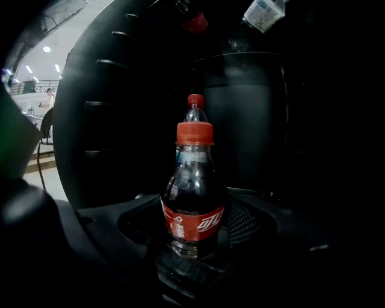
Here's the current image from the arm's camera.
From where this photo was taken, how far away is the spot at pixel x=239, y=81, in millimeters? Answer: 203 millimeters.
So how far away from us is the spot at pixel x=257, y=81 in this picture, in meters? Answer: 0.179 meters.
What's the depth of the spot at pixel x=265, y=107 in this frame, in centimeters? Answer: 18.7 centimeters.
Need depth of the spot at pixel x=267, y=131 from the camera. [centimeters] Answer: 19.6 centimeters.
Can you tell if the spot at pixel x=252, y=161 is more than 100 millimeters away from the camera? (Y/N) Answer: Y.
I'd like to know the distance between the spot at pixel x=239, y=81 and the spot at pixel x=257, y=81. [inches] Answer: 2.0 inches.
